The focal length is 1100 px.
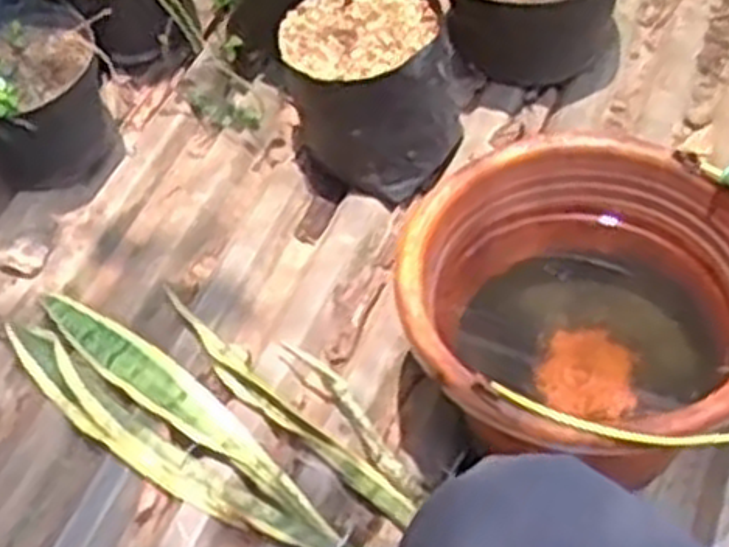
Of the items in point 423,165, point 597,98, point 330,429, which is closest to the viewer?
point 330,429

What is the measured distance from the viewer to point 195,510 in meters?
0.899

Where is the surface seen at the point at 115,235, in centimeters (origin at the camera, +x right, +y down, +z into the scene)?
(-25.0, -3.8, 111.0)

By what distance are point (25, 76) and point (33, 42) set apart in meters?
0.043

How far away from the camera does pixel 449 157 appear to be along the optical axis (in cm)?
109.2

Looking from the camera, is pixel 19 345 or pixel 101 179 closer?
pixel 19 345

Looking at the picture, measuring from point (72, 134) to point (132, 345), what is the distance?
0.819 ft

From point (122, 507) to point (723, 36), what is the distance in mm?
801

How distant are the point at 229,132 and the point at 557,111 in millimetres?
342

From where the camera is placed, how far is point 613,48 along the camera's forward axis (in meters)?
1.201

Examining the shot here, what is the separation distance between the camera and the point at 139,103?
47.55 inches

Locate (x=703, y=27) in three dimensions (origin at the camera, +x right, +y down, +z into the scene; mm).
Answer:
(377, -274, 1225)

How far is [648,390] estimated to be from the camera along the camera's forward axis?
866mm

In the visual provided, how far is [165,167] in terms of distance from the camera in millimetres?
1143

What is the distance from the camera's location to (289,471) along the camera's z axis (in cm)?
92.1

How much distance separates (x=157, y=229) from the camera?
110.1 cm

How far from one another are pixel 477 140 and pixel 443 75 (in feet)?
0.385

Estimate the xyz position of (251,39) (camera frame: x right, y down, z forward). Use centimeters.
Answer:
(-12.0, -24.8, 116.8)

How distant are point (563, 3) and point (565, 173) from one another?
10.32 inches

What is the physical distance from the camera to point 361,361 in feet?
3.275

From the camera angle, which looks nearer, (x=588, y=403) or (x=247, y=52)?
(x=588, y=403)

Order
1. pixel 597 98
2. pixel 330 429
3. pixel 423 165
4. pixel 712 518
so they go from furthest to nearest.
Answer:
pixel 597 98 > pixel 423 165 > pixel 330 429 > pixel 712 518

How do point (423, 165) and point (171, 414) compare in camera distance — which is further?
point (423, 165)
